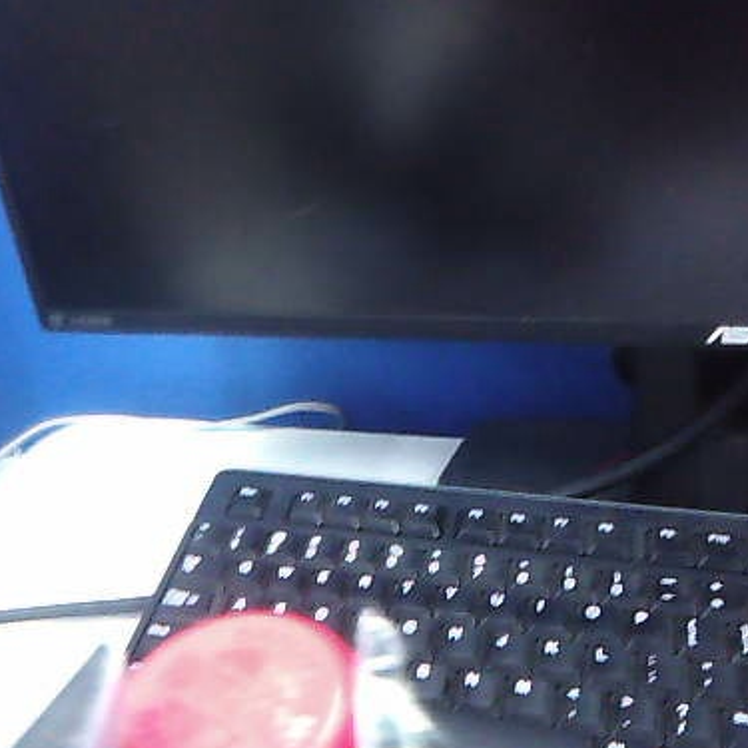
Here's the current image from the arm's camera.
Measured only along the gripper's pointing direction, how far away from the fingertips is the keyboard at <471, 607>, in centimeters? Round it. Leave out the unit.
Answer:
20
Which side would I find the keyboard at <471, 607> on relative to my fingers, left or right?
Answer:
right
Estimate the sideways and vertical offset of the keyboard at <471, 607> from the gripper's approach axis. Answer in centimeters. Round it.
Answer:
7 to the right and 23 down
